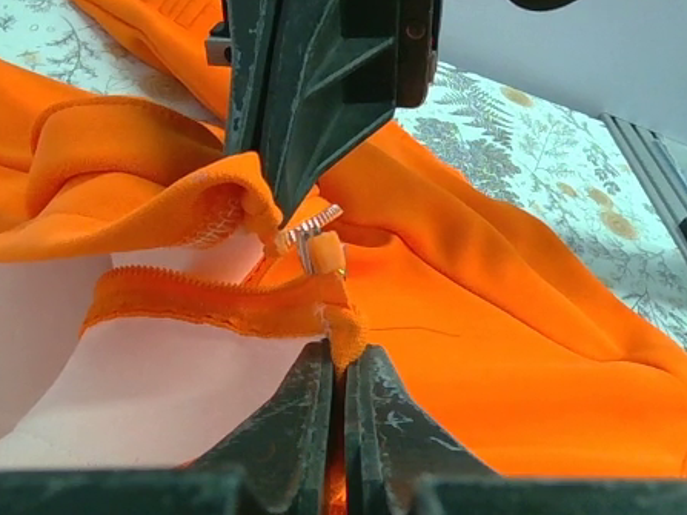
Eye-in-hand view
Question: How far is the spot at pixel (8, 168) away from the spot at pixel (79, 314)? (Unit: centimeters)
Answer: approx. 9.5 cm

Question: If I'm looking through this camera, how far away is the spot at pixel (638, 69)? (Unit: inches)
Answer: approx. 30.1 in

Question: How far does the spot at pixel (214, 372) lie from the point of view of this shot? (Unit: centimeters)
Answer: approx. 18.1 cm

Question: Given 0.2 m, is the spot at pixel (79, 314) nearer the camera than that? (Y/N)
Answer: N

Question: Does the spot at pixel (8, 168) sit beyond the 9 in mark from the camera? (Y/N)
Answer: Y

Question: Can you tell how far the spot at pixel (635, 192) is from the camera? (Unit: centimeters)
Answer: approx. 66.1 cm

